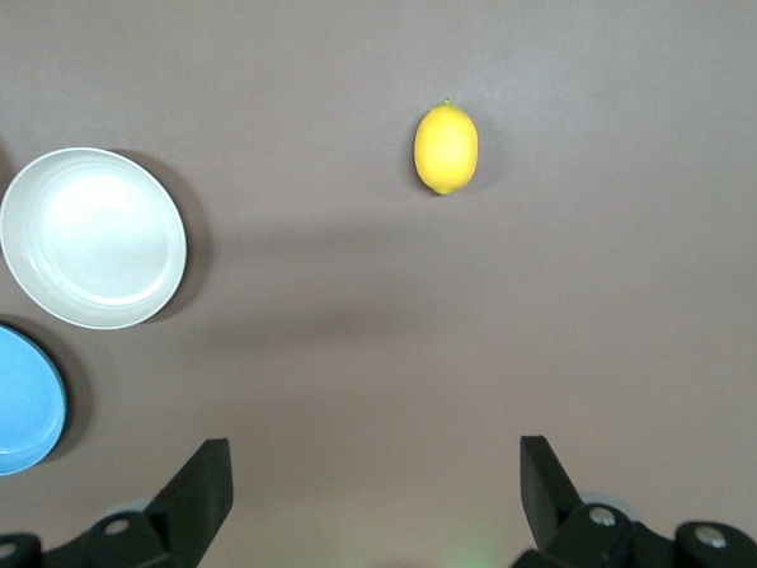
For the fingers to point straight at the lemon at (446, 149), how much horizontal and vertical travel is needed (cm)? No need to be exact. It needs 5 cm right and 13 cm up.
What forward distance along the tool axis separates the fingertips from the lemon at (446, 149) (cm)? No need to be exact. Estimated 32 cm.
